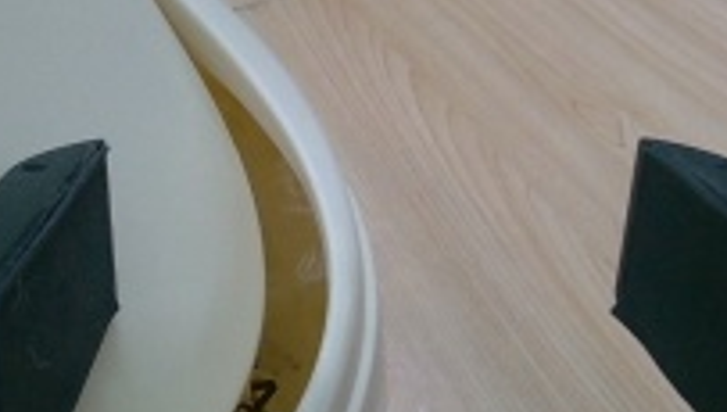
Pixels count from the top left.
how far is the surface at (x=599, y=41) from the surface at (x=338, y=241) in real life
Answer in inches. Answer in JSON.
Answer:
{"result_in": 11.9}
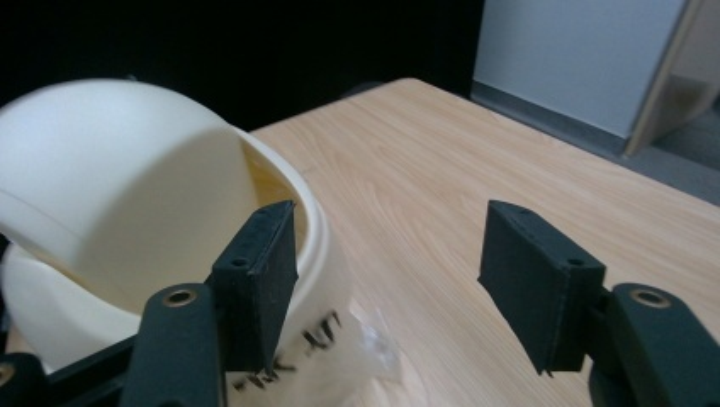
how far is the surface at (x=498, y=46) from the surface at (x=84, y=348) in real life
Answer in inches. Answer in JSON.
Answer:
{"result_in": 72.1}
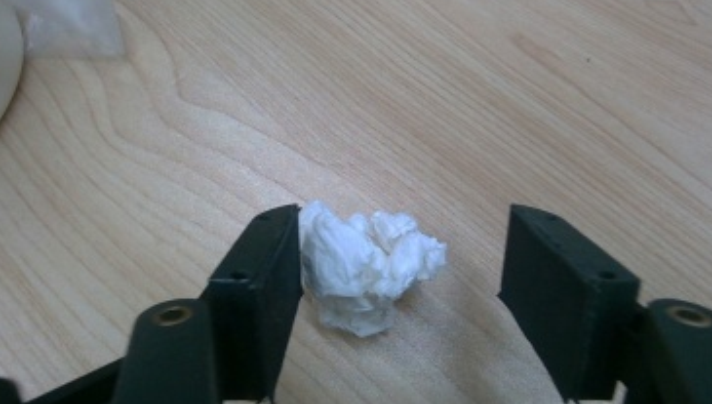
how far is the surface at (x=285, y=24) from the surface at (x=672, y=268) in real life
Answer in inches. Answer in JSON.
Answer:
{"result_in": 6.3}
